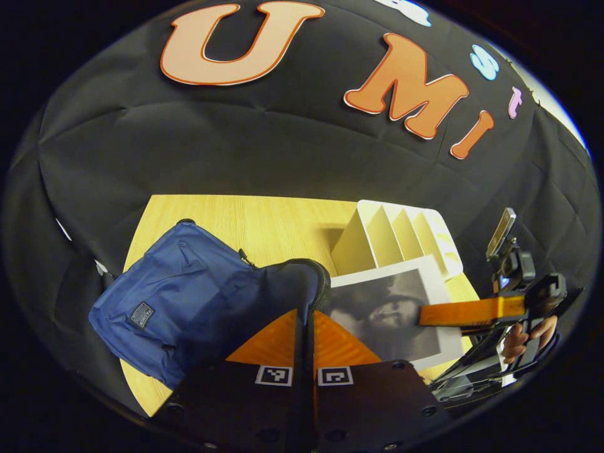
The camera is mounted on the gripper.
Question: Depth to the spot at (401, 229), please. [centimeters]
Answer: 49 cm or so.

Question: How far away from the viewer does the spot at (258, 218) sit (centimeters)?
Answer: 58 cm.

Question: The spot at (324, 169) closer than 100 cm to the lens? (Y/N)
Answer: Y

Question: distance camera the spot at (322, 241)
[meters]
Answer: The camera is 0.58 m from the spot at (322, 241).

